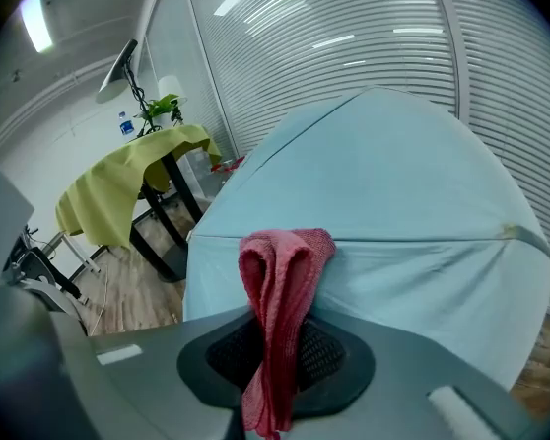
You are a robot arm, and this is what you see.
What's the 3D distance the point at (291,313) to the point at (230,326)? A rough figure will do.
About 3 centimetres.
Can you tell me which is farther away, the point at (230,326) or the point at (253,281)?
The point at (253,281).
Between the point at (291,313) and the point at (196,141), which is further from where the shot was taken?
The point at (196,141).
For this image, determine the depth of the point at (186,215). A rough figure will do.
About 180 centimetres.
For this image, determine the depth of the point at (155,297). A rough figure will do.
About 78 centimetres.
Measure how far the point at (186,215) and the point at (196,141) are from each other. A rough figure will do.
About 147 centimetres.
